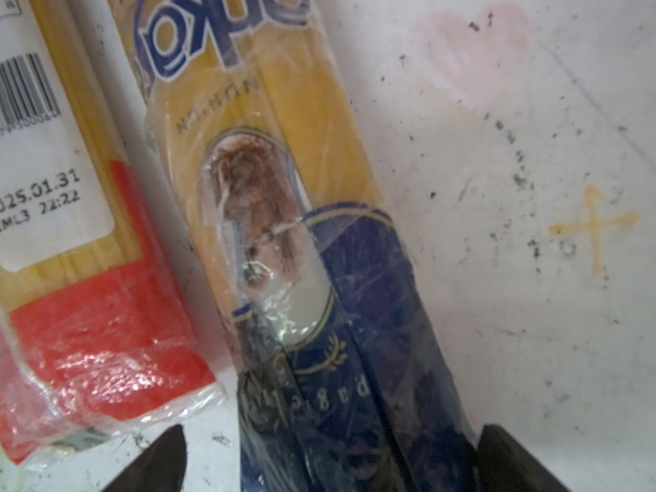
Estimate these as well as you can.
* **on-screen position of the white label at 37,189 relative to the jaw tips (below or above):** above
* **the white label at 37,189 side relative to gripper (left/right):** left
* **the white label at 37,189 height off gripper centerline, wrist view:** up by 2 in
